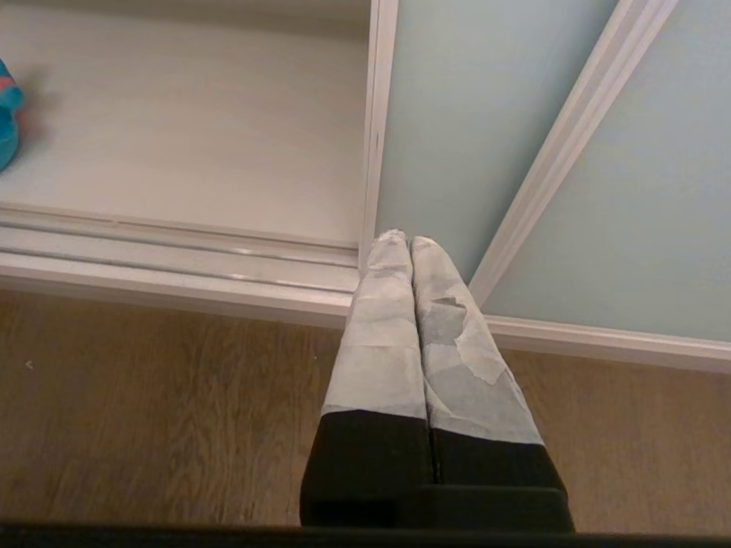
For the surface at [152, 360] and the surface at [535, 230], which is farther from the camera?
the surface at [152, 360]
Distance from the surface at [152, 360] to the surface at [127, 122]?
14.9 inches
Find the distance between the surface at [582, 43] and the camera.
13.0 inches
